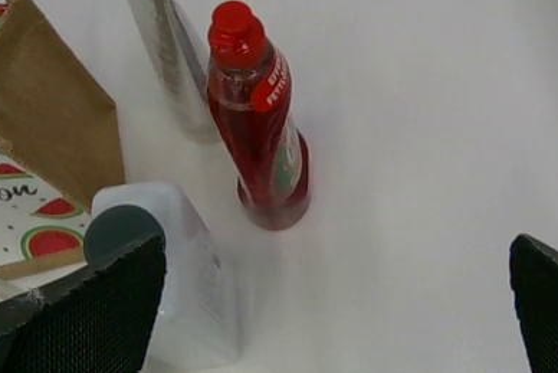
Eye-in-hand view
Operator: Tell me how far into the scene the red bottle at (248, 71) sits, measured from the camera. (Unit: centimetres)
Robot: 29.5cm
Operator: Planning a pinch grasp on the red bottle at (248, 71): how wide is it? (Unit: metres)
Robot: 0.042m
